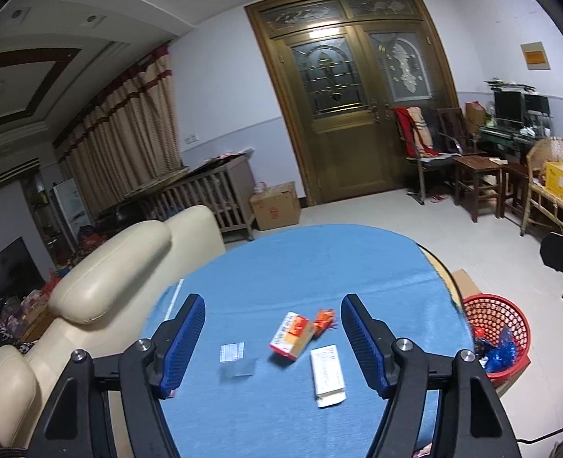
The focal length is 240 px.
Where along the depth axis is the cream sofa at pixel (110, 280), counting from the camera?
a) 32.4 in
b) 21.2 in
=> b)
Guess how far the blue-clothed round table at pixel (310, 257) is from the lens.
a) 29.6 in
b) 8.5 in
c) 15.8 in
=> a)
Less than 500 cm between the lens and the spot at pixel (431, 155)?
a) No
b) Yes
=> b)
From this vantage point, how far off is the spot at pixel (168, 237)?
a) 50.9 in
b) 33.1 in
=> b)
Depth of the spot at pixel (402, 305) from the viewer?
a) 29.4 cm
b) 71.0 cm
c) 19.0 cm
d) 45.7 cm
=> d)
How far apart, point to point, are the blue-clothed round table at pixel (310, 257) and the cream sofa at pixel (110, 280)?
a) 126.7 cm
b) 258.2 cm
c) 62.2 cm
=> c)
